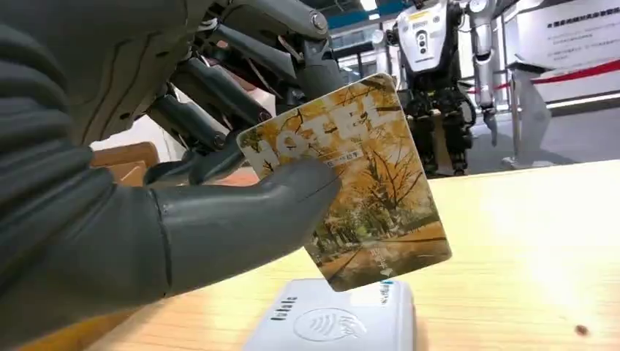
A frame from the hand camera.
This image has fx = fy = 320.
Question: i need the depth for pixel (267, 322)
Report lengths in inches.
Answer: 6.6 in

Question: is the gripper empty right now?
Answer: No, it's holding something.

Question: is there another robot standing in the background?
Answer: Yes, there's a white and black robot standing behind the table.

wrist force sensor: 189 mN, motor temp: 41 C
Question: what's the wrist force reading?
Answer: The wrist force sensor reads 189 mN.

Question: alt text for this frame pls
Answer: Robot hand holding a card over a wooden table

